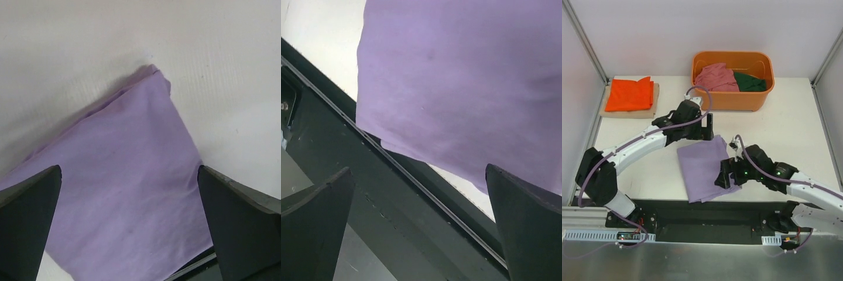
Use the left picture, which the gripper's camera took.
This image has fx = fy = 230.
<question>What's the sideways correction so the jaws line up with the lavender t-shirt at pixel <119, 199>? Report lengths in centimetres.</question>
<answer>1.3 cm to the left</answer>
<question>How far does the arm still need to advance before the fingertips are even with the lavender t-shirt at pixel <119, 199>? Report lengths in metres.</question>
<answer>approximately 0.053 m</answer>
